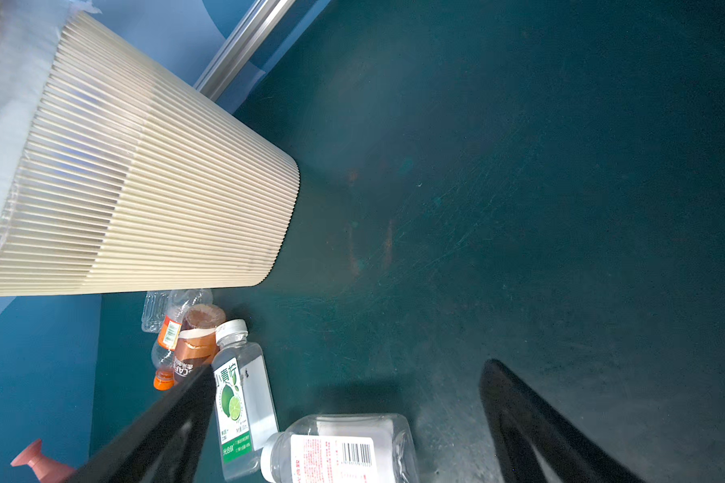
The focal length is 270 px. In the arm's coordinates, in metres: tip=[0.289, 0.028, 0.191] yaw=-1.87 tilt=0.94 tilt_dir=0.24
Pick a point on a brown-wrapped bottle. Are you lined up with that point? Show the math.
Brown-wrapped bottle: at (197, 346)
Going straight down, the gripper lands at: (457, 337)
Offset right in the picture ≈ -0.322 m
Offset up in the picture ≈ -0.022 m
Picture right, in the arm's axes = (cos(yaw), sin(yaw)) = (cos(-1.87), sin(-1.87)) = (-0.295, -0.956)
Picture up, in the arm's axes = (-sin(yaw), cos(yaw)) = (0.956, -0.295)
Move = offset right * picture right + offset up * picture up = -0.322 * (-0.295, -0.956) + (-0.022) * (0.956, -0.295) = (0.074, 0.314) m
Goal = tip + move = (0.289, 0.028) + (0.074, 0.314) = (0.363, 0.342) m
Distance to move = sqrt(0.074^2 + 0.314^2) = 0.323 m
Lined up (within 0.02 m)? 0.323 >= 0.02, so no
